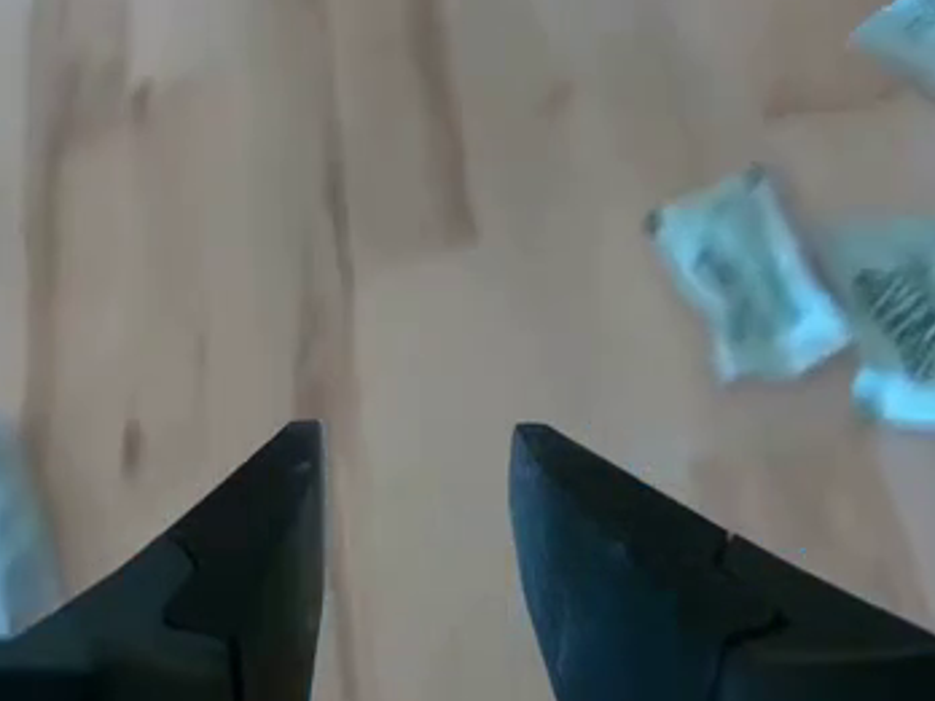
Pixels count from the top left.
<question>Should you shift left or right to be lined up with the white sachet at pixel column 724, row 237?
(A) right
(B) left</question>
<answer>(A)</answer>
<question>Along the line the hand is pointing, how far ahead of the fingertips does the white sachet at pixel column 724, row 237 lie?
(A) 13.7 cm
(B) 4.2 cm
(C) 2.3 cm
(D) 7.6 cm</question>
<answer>(A)</answer>
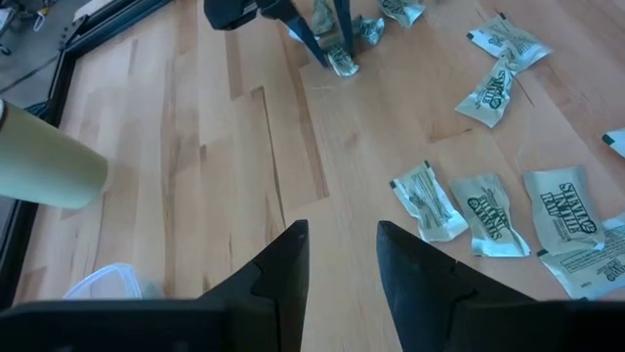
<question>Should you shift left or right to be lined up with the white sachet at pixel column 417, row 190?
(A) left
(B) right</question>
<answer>(B)</answer>
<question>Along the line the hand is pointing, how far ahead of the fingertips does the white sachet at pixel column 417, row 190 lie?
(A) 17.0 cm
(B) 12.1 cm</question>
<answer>(B)</answer>
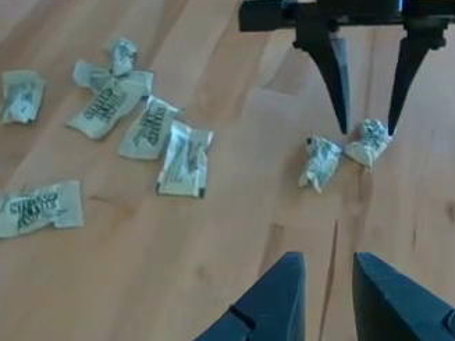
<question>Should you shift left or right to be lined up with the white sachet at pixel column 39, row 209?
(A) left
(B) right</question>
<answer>(A)</answer>
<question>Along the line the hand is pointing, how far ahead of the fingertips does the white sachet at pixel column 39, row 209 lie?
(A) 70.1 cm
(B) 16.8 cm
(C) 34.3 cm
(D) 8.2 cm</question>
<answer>(B)</answer>
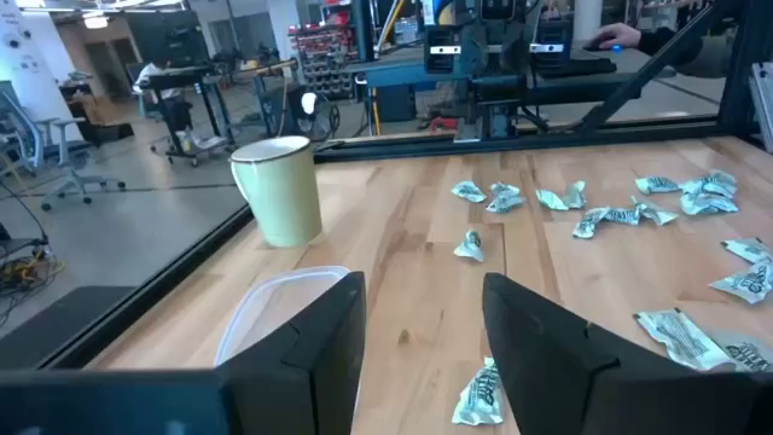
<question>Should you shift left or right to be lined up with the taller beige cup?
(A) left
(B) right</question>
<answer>(A)</answer>
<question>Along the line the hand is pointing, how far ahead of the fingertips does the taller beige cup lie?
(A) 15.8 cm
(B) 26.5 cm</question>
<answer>(B)</answer>
